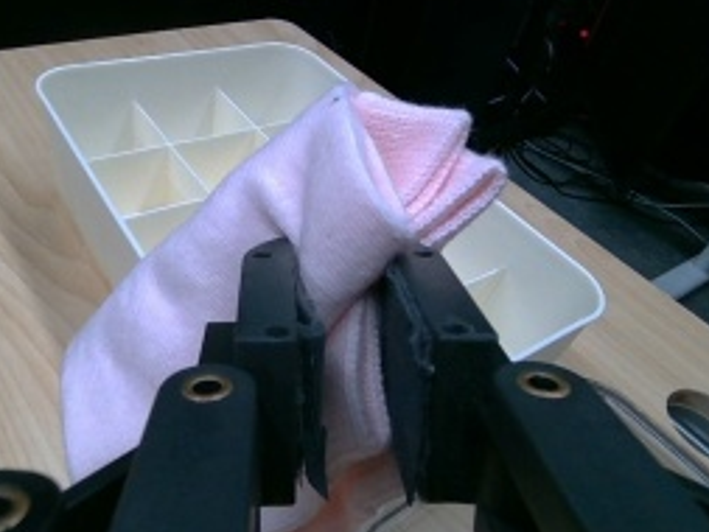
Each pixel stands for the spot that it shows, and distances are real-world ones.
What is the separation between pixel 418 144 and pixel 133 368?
0.07 m

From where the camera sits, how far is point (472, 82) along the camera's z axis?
163.0 centimetres

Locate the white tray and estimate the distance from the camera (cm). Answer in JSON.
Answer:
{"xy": [113, 102], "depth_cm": 37.8}

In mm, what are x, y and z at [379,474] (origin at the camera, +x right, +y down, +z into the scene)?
(4, 35, 104)

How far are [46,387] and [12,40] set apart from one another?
0.77 metres

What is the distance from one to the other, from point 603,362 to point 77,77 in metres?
0.37

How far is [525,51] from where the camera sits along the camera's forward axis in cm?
178.2

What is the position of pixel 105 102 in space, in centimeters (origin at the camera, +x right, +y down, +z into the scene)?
(-16.1, -10.6, 37.5)

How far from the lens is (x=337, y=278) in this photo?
9.5 centimetres

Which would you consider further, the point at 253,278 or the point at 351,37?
the point at 351,37

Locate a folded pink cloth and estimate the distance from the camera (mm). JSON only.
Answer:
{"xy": [309, 233], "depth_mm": 97}

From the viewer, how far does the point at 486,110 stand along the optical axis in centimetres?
177.5

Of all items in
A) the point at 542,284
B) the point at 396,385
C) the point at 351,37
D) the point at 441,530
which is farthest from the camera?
the point at 351,37

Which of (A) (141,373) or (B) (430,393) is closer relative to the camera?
(B) (430,393)

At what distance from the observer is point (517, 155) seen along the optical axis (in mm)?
1903

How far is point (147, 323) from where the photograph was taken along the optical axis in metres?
0.12

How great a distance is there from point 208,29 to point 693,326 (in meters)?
0.50

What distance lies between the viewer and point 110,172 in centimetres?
35.0

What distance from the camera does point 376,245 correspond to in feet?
0.30
